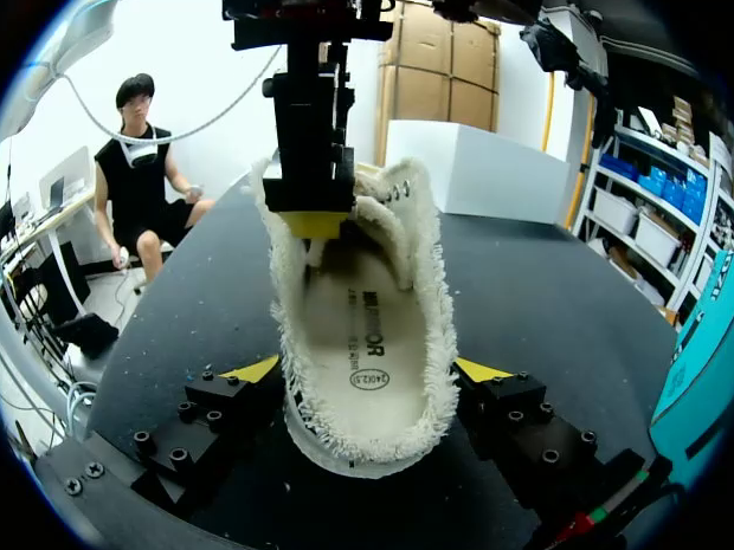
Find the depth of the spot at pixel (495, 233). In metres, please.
0.325m or so.
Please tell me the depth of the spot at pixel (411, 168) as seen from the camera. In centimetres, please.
That's 12.2cm.
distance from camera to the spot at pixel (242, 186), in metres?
0.465m from the camera.
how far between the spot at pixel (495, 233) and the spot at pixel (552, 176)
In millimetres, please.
About 218mm.
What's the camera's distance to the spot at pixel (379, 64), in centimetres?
Maybe 110.1cm.
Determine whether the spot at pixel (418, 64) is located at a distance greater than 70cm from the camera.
Yep.
